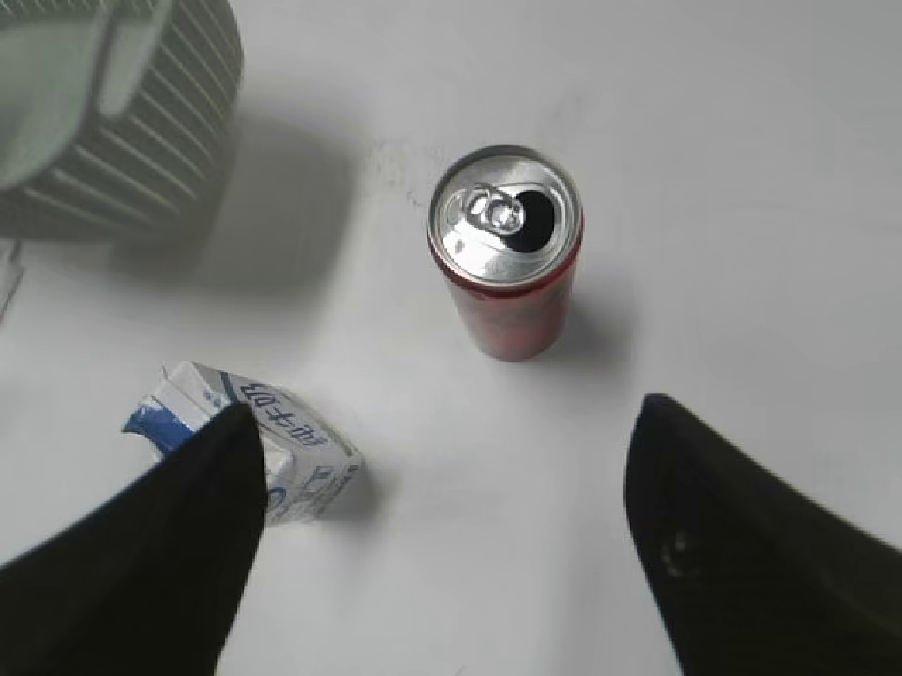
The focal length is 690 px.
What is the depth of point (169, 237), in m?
0.41
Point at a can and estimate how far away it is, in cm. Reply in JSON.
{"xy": [509, 254], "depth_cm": 23.6}
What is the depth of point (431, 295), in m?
0.38
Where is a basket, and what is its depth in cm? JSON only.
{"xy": [114, 100], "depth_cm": 28.2}
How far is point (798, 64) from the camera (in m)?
0.40
